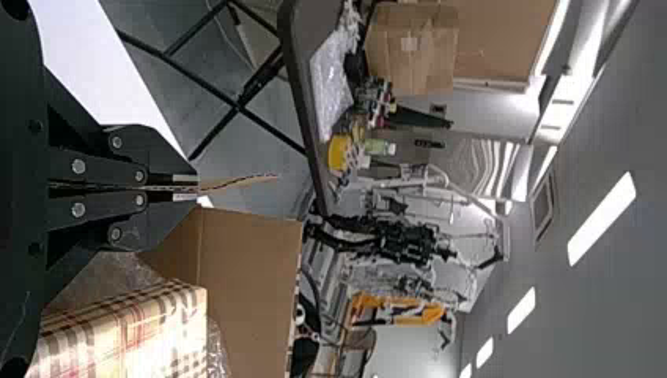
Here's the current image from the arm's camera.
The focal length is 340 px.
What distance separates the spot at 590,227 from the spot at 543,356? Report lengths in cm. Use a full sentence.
The real-world distance between the spot at 590,227 and the spot at 543,356 is approximately 182.6 cm.
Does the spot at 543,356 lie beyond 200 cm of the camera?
yes
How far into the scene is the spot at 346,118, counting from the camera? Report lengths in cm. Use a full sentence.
The depth of the spot at 346,118 is 118.2 cm.
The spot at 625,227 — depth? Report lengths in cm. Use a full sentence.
The spot at 625,227 has a depth from the camera of 287.8 cm.
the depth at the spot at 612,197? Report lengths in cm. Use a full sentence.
The spot at 612,197 is at a depth of 304.3 cm.
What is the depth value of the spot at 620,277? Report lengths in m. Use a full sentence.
In camera coordinates, the spot at 620,277 has a depth of 2.855 m.
